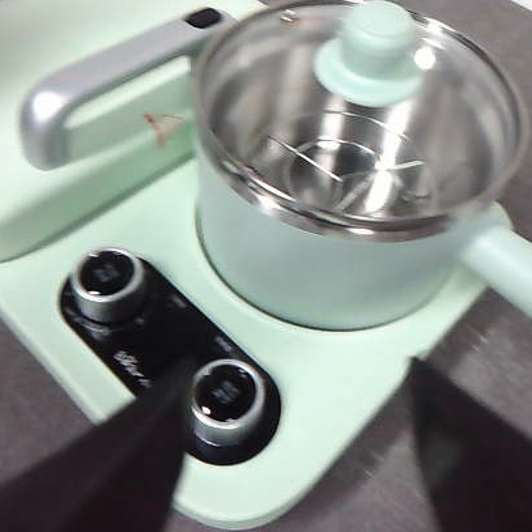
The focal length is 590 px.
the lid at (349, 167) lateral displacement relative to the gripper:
Right: 2.8 centimeters
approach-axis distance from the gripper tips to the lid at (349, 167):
22.6 centimeters
